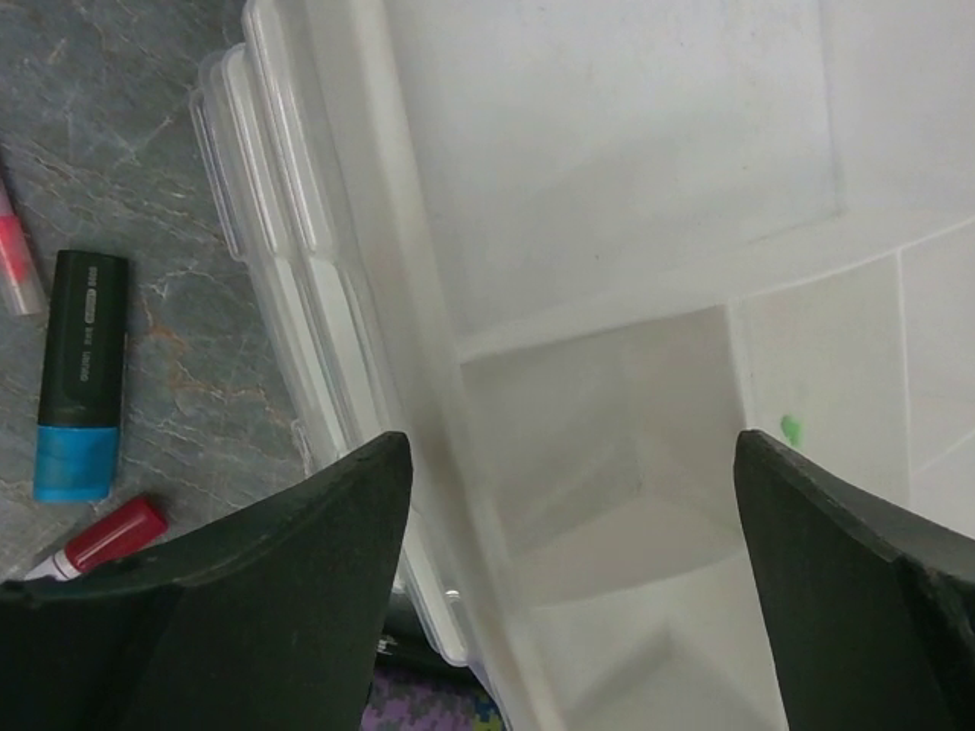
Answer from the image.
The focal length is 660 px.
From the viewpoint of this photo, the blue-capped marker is 10.7 inches away.
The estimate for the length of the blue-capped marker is 4.1 inches.
